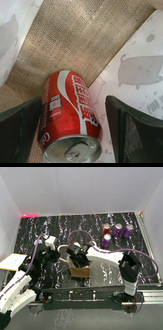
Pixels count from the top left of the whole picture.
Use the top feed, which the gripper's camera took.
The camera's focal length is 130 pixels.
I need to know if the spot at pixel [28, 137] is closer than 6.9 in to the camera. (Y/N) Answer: Y.
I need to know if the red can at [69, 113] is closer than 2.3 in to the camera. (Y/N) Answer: N.
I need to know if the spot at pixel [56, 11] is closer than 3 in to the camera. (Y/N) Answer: N.
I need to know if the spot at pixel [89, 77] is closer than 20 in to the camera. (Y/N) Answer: Y.
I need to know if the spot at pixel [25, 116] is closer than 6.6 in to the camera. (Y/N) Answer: Y.
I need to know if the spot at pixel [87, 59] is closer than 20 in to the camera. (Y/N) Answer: Y.
